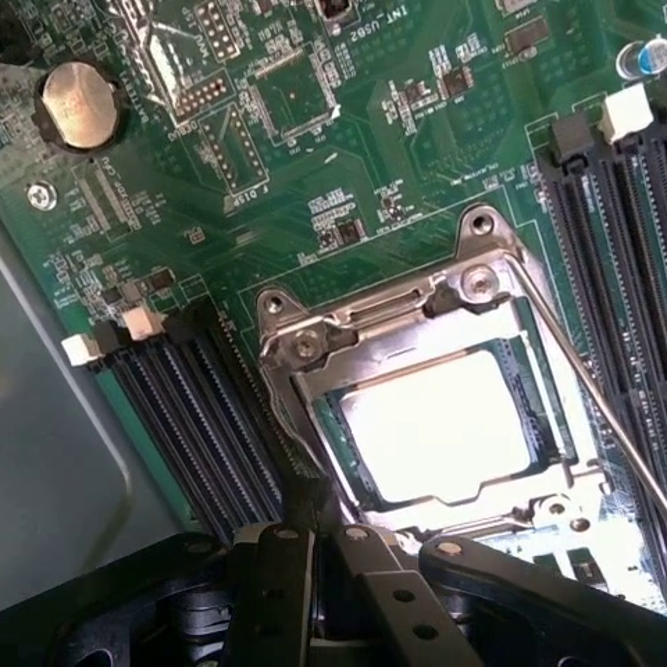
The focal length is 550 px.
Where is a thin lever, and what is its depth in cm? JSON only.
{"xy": [617, 425], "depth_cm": 13.9}
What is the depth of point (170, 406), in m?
0.16
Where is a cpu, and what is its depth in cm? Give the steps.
Pixel: (437, 425)
Edges: (363, 461), (516, 410)
Span in pixels = √((516 - 363)² + (461 - 410)²) = 161 px
Physical span ≈ 4.3 cm
Distance = focal length × physical span / span in pixels = 550 × 4.3 / 161 = 14.7 cm
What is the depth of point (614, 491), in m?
0.15
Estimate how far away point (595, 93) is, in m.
0.12
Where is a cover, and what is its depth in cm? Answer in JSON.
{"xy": [388, 364], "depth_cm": 14.2}
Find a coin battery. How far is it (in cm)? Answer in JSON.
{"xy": [82, 103], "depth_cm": 13.3}
